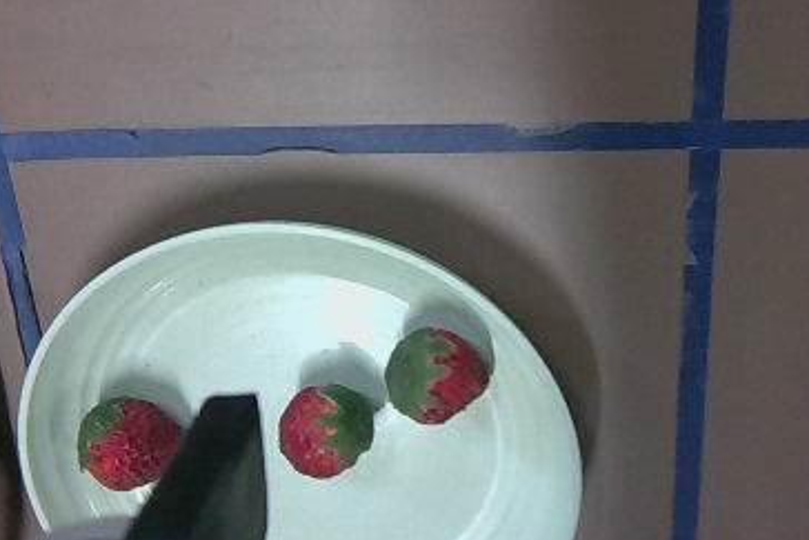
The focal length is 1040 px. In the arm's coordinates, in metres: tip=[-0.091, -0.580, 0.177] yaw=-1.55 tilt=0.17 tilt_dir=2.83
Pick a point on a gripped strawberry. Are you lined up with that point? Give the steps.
Gripped strawberry: at (127, 443)
Spot straight below the gripper: (576, 90)
Offset right in the image ≈ -0.151 m
Offset up in the image ≈ -0.117 m
Image right, in the arm's axes = (cos(yaw), sin(yaw)) = (cos(-1.55), sin(-1.55)) = (0.021, -1.000)
Image up, in the arm's axes = (-sin(yaw), cos(yaw)) = (1.000, 0.021)
Move = offset right · image right + offset up · image up = -0.151 · (0.021, -1.000) + (-0.117) · (1.000, 0.021) = (-0.120, 0.149) m
Goal = tip + move = (-0.091, -0.580) + (-0.120, 0.149) = (-0.211, -0.431) m
Distance to move = √((-0.120)² + 0.149²) = 0.191 m
Lined up (within 0.02 m)? 0.191 ≥ 0.02, so no
